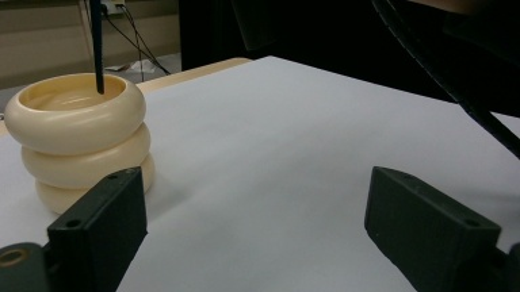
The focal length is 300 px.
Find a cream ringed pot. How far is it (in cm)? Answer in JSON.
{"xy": [77, 129], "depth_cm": 20.2}
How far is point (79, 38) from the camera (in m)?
1.444
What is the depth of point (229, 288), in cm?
20.5
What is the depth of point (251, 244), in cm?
23.8
